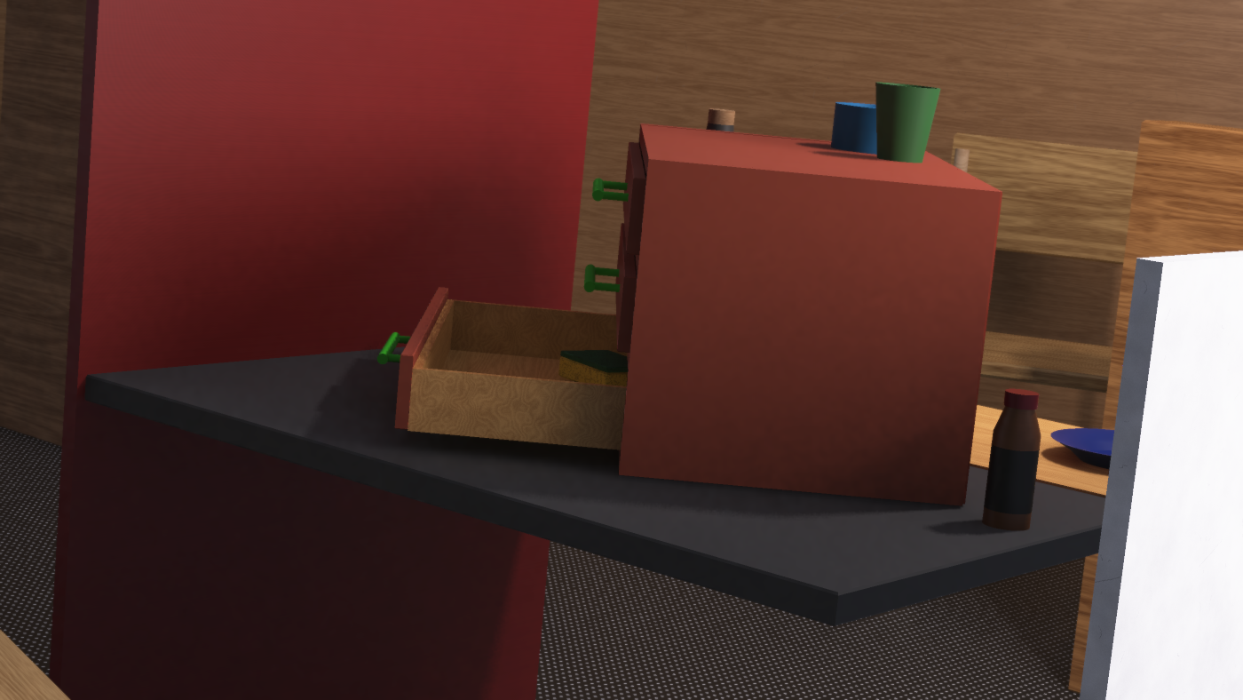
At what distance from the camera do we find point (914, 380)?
6.790 ft

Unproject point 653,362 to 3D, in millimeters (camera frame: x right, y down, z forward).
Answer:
(29, 12, 2066)

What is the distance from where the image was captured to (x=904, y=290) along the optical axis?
205.6cm

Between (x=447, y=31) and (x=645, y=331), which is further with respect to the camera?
(x=447, y=31)

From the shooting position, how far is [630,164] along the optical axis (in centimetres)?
226.3

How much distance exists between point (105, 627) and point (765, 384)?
80.2 cm

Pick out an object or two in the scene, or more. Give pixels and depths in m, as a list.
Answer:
- sponge [594,367]: 2.388 m

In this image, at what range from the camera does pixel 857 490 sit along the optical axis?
208.6cm

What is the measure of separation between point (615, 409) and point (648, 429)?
0.141ft

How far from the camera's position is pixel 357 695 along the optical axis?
2.724 m

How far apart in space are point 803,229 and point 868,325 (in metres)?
0.106

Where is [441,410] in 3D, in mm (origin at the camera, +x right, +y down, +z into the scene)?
(-166, 56, 2100)

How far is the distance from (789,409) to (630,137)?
3166 mm

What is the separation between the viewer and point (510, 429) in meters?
2.103

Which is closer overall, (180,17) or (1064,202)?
(180,17)

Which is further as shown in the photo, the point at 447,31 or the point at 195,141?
the point at 447,31

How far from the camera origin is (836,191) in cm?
204.2

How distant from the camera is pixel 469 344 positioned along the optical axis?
255.2cm
